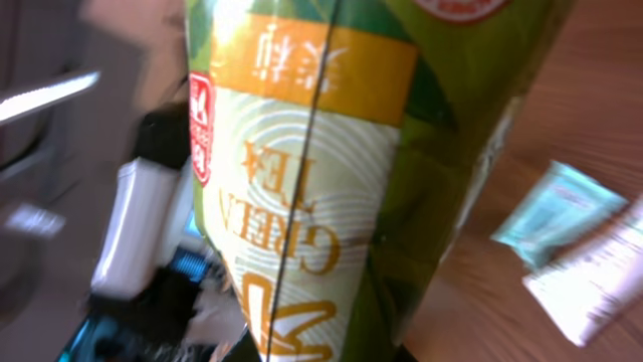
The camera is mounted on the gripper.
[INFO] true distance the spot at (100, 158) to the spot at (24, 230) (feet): 3.4
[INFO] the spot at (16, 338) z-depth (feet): 11.3
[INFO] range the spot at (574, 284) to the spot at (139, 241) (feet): 1.6
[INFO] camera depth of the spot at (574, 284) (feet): 1.1
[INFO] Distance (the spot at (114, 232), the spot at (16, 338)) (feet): 14.9
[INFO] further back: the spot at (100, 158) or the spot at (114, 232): spot at (100, 158)
